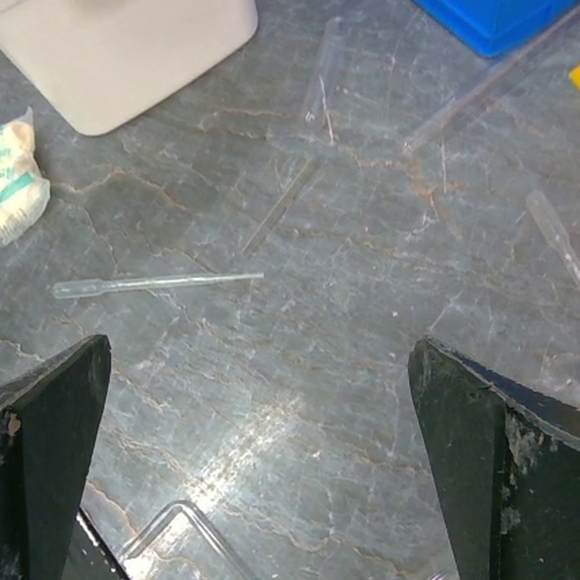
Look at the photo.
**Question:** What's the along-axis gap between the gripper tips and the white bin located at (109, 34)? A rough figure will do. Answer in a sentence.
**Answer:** Projected onto the approach axis, the distance from the fingertips to the white bin located at (109, 34) comes to 29 cm.

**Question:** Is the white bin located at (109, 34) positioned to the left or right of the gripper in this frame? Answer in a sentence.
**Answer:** The white bin located at (109, 34) lies to the gripper's left.

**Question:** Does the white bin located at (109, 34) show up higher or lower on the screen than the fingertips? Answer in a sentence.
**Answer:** The white bin located at (109, 34) is higher in the shot.

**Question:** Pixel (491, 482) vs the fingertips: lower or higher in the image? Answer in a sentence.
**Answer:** Pixel (491, 482) is lower in the image.

